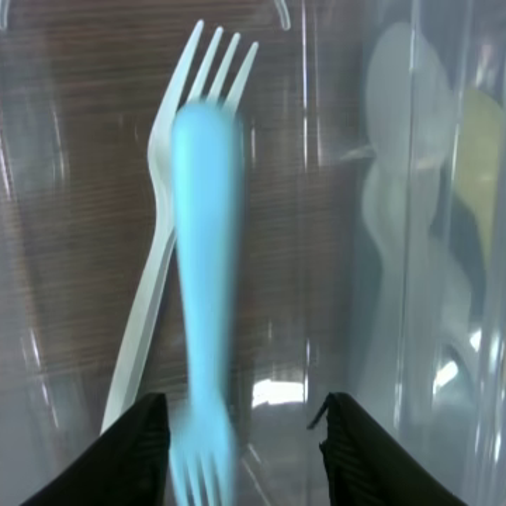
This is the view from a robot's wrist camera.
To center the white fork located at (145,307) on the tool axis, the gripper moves 4 centimetres left and 3 centimetres down.
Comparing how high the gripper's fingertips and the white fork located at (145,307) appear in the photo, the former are lower.
